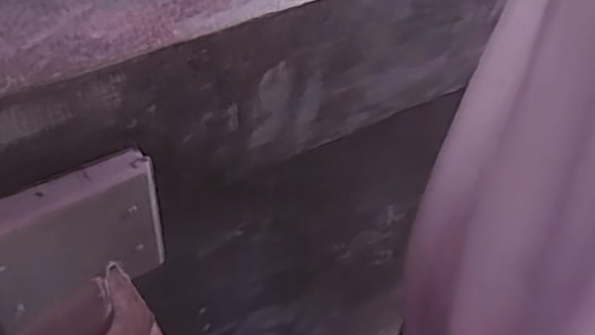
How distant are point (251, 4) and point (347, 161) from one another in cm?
28.5

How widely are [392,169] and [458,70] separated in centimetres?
19.4

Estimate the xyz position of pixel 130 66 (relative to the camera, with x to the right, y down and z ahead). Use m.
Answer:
(-0.091, -0.056, 0.371)

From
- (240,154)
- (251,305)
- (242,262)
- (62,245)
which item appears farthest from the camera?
(251,305)

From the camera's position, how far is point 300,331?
895mm

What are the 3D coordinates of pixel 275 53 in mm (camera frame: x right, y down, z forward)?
(-14, -71, 427)

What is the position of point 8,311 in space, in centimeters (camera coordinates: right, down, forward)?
(-18.3, 9.1, 42.9)

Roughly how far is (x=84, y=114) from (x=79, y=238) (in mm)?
85

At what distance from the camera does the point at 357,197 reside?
0.739 m

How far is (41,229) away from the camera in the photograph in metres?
0.388

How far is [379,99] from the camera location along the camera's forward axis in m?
0.533

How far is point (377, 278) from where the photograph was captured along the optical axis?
3.071 feet

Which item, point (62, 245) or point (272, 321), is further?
point (272, 321)

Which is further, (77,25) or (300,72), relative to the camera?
(300,72)

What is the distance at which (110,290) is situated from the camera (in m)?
0.300

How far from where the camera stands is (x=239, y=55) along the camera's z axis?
41.1 centimetres

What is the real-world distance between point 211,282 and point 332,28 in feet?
1.091

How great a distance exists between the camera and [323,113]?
19.81 inches

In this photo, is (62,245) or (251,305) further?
(251,305)

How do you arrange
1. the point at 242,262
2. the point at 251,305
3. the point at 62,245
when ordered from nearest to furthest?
the point at 62,245 < the point at 242,262 < the point at 251,305

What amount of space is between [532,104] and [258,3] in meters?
0.195

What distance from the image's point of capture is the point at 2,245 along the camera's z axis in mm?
377

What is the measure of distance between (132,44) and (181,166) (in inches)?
4.35
